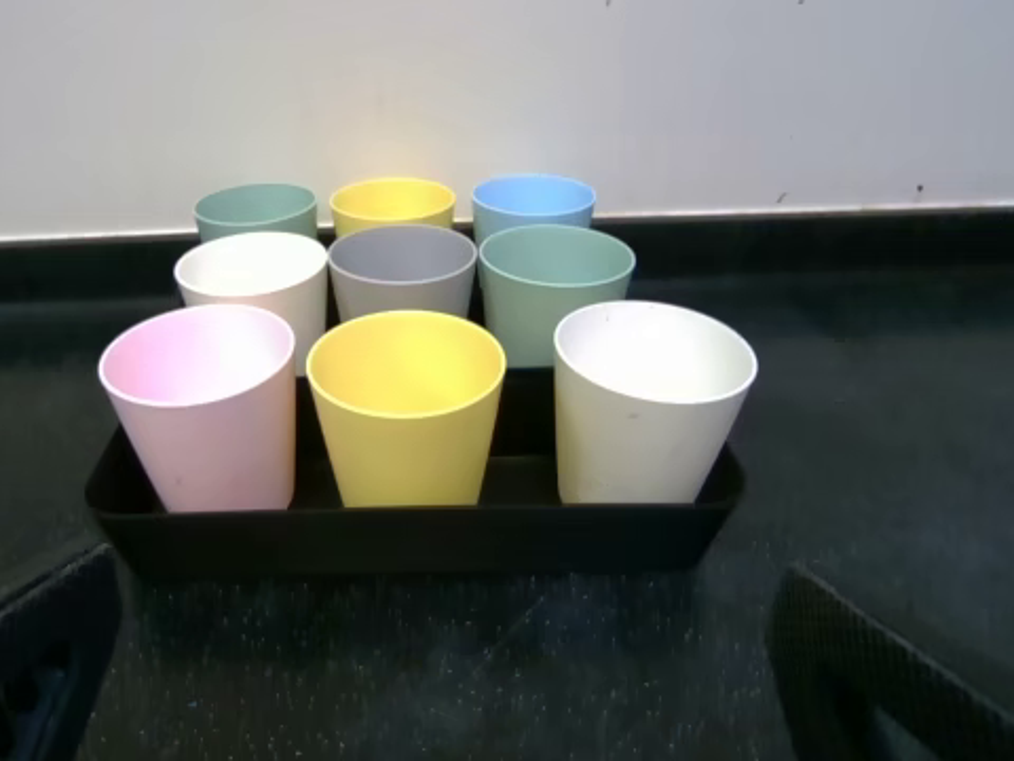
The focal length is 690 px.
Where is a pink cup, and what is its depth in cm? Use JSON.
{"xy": [195, 368], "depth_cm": 29.7}
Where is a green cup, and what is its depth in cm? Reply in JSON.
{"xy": [556, 267], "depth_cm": 36.1}
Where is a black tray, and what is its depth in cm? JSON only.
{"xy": [529, 535], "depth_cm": 27.1}
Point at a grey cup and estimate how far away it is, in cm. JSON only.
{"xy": [402, 265], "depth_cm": 37.0}
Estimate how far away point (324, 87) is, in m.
0.433
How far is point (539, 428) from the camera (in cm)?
33.6
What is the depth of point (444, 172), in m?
0.466
